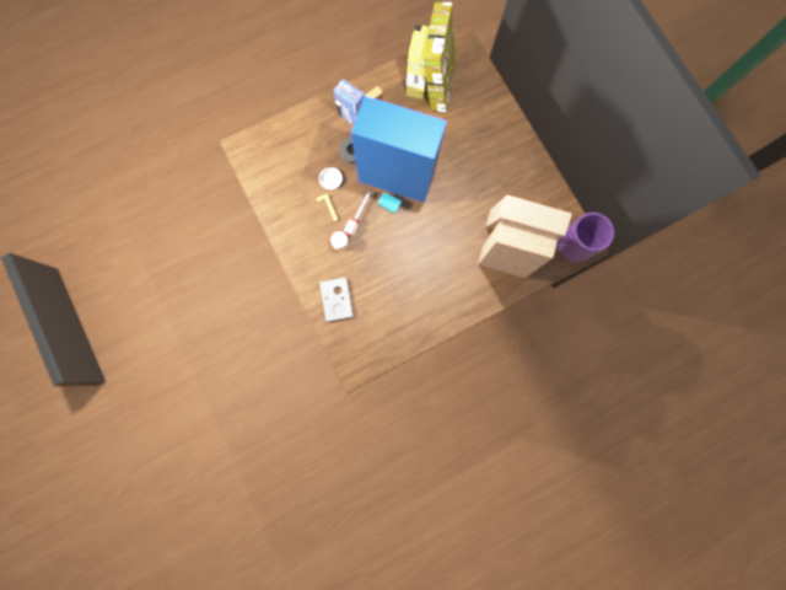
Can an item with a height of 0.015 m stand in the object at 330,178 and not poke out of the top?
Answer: No.
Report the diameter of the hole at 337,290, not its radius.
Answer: About 0.023 m.
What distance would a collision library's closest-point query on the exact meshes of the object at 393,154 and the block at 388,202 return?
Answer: About 0.013 m.
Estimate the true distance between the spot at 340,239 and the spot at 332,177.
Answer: About 0.177 m.
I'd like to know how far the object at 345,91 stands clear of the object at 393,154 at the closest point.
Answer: About 0.072 m.
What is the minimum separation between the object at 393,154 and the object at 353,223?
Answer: About 0.020 m.
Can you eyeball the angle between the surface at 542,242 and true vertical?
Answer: About 90°.
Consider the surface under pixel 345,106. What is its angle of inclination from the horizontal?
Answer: About 89°.
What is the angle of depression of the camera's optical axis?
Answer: About 80°.
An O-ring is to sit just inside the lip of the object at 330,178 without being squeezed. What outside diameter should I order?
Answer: About 0.052 m.
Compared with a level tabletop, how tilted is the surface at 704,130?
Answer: About 90°.
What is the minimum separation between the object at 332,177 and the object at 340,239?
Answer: About 0.125 m.
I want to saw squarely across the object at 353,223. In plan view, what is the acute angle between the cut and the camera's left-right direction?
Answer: About 22°.
